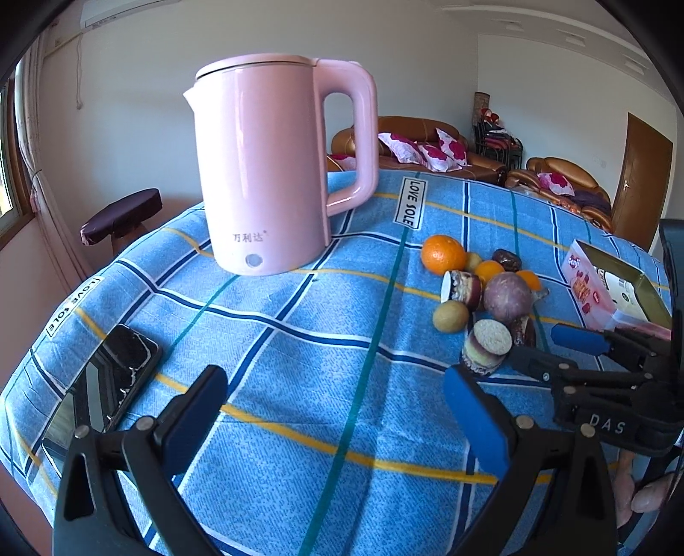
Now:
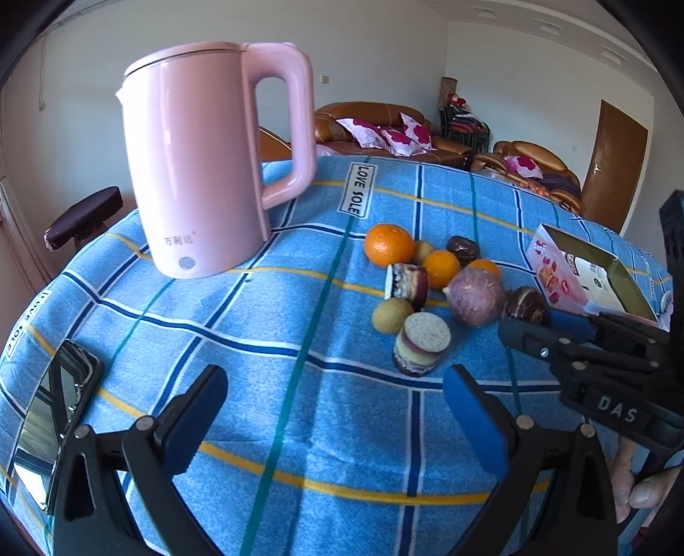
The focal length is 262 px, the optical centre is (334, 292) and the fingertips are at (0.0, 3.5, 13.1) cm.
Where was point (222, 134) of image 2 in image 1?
[295, 142]
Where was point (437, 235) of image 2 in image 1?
[483, 248]
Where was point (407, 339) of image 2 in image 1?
[476, 341]
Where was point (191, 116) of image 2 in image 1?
[267, 121]
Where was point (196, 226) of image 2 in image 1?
[266, 226]
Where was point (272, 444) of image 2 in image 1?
[344, 426]
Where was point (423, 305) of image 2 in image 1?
[476, 308]
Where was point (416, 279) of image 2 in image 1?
[471, 284]
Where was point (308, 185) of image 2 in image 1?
[370, 195]
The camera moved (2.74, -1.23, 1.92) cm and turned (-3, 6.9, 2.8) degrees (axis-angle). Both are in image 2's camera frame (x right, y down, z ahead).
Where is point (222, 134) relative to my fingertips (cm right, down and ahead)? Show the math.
Same point in image 1: (295, 142)
Lens distortion: too large to triangulate
Depth ≈ 17.0 cm
Right of the camera ≈ -9.1 cm
Down from the camera ≈ -12.8 cm
From the fingertips = (right, down, depth) − fingertips = (-9.1, -12.8, 17.0) − (0.0, 3.5, 13.1) = (-9.1, -16.3, 3.9) cm
If I closed now, would that point be between the fingertips? no
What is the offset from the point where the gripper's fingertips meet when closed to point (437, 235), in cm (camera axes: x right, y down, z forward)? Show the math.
Same point in image 1: (483, 248)
Lens distortion: too large to triangulate
Depth ≈ 28.4 cm
Right of the camera ≈ 12.1 cm
Down from the camera ≈ -6.7 cm
From the fingertips = (right, down, depth) − fingertips = (12.1, -6.7, 28.4) − (0.0, 3.5, 13.1) = (12.1, -10.2, 15.3) cm
If I closed now, would that point be between the fingertips? no
